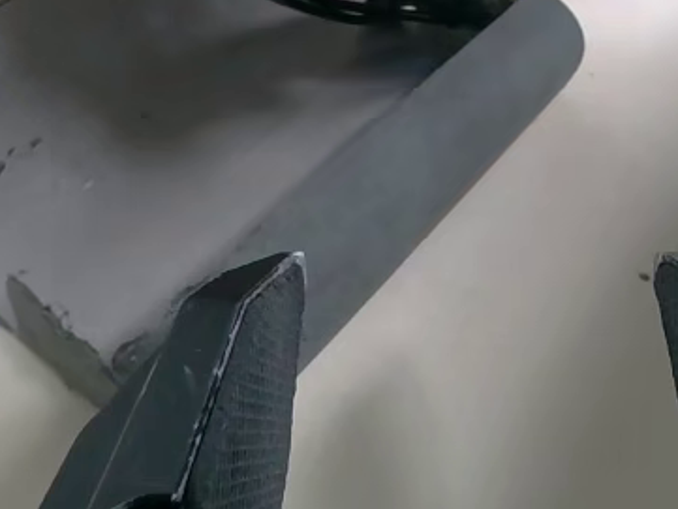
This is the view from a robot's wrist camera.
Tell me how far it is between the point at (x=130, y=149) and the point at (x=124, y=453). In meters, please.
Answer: about 0.133 m
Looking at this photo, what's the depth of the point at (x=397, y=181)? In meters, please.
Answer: about 0.160 m
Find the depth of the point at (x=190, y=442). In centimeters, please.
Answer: about 6.5 cm
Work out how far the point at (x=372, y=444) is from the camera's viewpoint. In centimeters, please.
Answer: about 15.1 cm
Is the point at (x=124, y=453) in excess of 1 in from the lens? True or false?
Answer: true
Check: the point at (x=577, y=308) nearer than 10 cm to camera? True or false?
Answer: false
